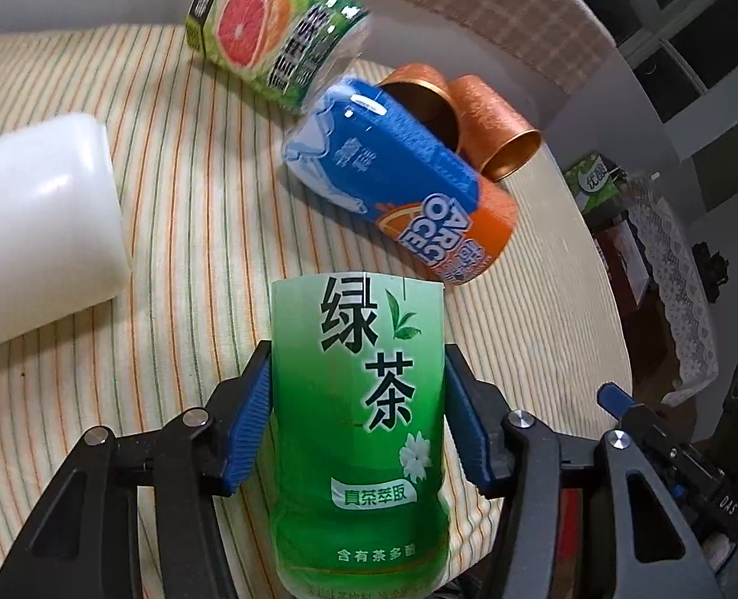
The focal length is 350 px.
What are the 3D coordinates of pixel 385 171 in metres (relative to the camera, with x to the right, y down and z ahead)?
(0.008, -0.060, 0.157)

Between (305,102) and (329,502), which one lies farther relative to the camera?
(305,102)

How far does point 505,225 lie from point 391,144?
7.4 cm

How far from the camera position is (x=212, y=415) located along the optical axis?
8.0 centimetres

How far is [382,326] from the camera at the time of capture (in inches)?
3.69

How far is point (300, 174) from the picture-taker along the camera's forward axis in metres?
0.167

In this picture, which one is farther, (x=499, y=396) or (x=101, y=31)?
(x=101, y=31)

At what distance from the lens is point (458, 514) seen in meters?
0.175

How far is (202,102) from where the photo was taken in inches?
6.80

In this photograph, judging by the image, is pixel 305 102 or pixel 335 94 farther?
pixel 305 102

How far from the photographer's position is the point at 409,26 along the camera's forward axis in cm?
28.5

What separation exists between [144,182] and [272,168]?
0.074m

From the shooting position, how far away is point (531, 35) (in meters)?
0.307

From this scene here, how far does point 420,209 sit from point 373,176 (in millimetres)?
29

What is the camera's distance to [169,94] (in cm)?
16.2

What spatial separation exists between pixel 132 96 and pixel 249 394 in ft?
0.622

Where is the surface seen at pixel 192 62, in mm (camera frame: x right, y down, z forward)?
(-120, -158, 176)

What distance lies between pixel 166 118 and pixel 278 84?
0.227ft

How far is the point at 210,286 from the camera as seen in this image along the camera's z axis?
5.87 inches

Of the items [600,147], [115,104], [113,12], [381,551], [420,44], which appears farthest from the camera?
[600,147]

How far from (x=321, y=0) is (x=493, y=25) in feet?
0.906

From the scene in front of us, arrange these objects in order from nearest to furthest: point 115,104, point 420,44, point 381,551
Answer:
point 381,551, point 115,104, point 420,44

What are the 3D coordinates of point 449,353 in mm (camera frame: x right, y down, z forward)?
(26, 18, 112)
